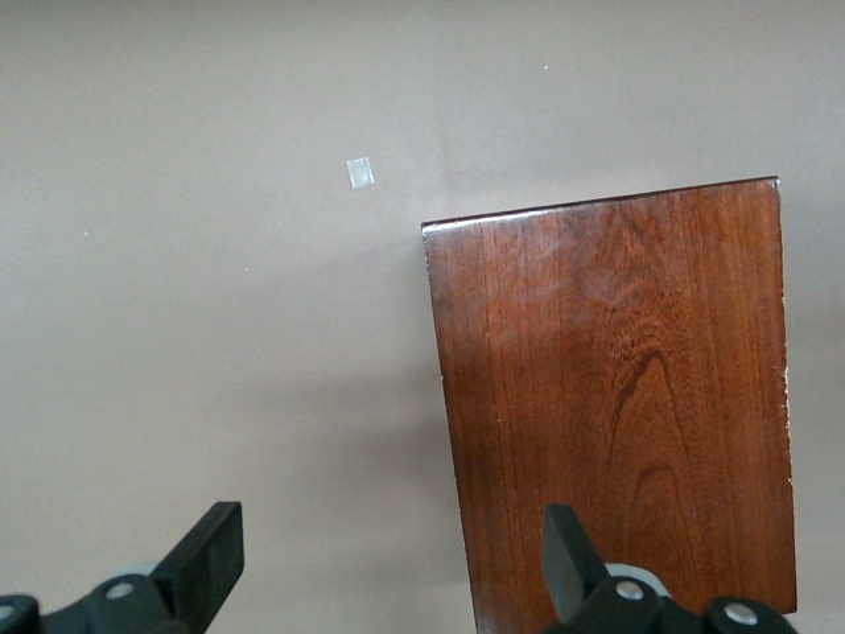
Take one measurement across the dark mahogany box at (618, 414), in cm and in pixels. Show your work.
Physical span ≈ 25.2 cm
Edge pixels: (451, 436), (785, 394)
Span in pixels = sqrt((785 - 451)^2 + (436 - 394)^2) = 337 px
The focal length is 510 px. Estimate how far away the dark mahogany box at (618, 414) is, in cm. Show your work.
Depth = focal length * physical span / span in pixels = 510 * 25.2 / 337 = 38.1 cm
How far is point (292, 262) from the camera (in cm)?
56.9
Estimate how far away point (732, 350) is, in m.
0.374
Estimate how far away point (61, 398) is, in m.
0.586
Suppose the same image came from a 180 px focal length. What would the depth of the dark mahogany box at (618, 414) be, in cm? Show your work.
Depth = focal length * physical span / span in pixels = 180 * 25.2 / 337 = 13.5 cm
